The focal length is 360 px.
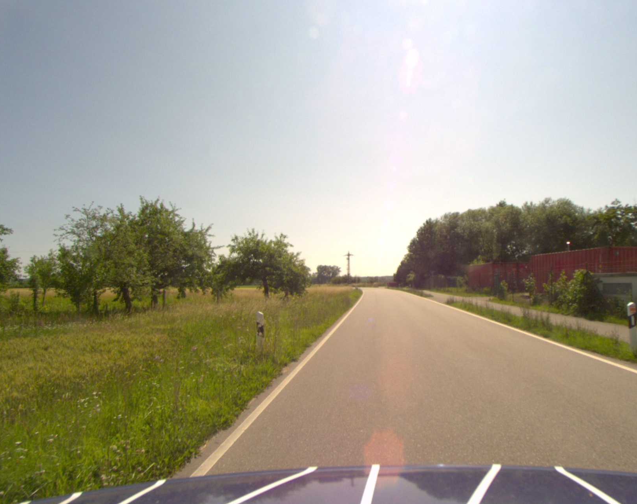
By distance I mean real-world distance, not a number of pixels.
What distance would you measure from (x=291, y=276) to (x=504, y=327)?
1512 centimetres

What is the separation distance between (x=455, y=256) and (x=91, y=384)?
66.1 meters

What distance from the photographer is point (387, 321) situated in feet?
49.8

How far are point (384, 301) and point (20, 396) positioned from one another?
25753 millimetres

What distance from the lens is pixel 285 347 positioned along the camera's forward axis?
8396 millimetres

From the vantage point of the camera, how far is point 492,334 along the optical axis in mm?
9977

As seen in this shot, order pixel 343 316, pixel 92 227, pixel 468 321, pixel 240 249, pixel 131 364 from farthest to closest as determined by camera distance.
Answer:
pixel 240 249
pixel 92 227
pixel 343 316
pixel 468 321
pixel 131 364

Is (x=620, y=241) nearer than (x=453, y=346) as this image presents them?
No

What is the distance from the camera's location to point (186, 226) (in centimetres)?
2746

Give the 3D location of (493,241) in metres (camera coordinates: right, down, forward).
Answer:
(32.06, -1.95, 61.13)

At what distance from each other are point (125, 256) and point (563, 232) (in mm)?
56698

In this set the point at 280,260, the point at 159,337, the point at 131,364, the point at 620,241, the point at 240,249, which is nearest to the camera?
the point at 131,364

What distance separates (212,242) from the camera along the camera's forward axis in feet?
91.6

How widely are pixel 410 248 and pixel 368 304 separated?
4320 cm

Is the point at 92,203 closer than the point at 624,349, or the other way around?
the point at 624,349

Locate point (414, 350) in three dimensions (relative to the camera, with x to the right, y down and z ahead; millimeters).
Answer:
(2363, 2401, 8241)

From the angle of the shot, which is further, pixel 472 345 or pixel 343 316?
pixel 343 316

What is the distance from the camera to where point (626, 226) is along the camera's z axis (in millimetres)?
44550

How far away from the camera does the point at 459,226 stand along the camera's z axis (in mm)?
65406

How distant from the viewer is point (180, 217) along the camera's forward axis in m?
30.4

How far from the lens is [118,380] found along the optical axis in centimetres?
562

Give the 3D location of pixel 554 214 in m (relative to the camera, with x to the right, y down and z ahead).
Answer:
(37.19, -5.99, 51.56)

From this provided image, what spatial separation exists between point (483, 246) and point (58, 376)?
6913 centimetres
